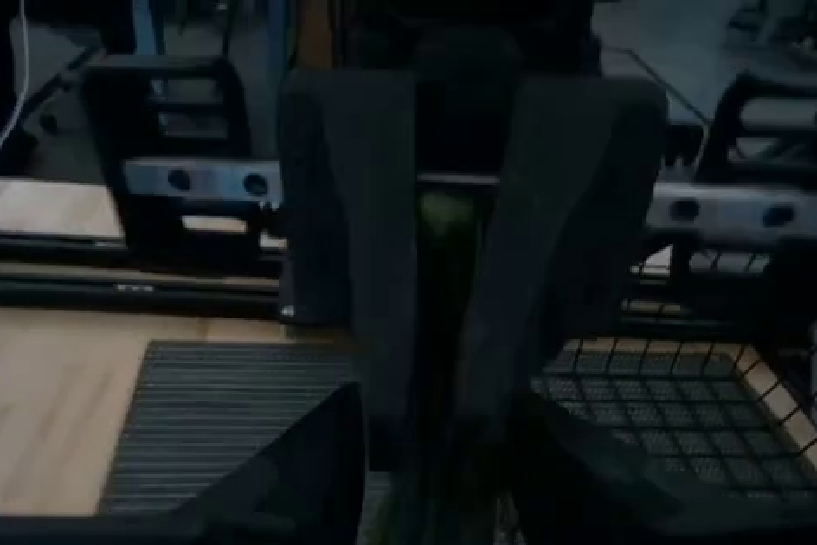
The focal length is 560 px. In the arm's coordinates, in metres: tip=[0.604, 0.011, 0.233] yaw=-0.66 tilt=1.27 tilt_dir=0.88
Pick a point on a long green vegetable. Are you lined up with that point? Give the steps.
Long green vegetable: at (438, 452)
Going straight down, the gripper lands: below the image
Error right in the image ≈ -0.003 m
Error up in the image ≈ -0.015 m (measured in the arm's xy plane; from this camera angle, the point appears above the landing spot)
Image right, in the arm's axes = (cos(yaw), sin(yaw)) = (cos(-0.66), sin(-0.66)) = (0.790, -0.613)
Image up, in the arm's axes = (-sin(yaw), cos(yaw)) = (0.613, 0.790)
Move = error right * image right + error up * image up = -0.003 * (0.790, -0.613) + (-0.015) * (0.613, 0.790) = (-0.012, -0.010) m
Goal = tip + move = (0.604, 0.011) + (-0.012, -0.010) = (0.592, 0.001) m
Length of the move = sqrt((-0.012)^2 + (-0.010)^2) = 0.016 m
Lined up (within 0.02 m)? 0.016 < 0.02, so yes
